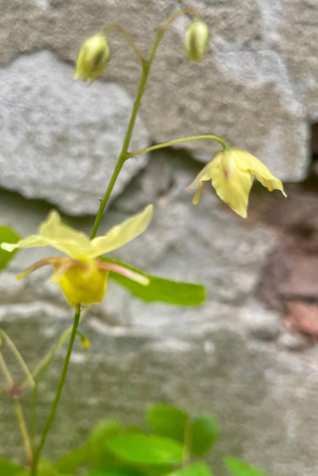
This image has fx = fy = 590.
Q1. At what distance from the camera does the pale yellow petal at x=121, y=233 appear? No need to be exact. Use a full sentence.
A1. The pale yellow petal at x=121, y=233 is at a depth of 13 cm.

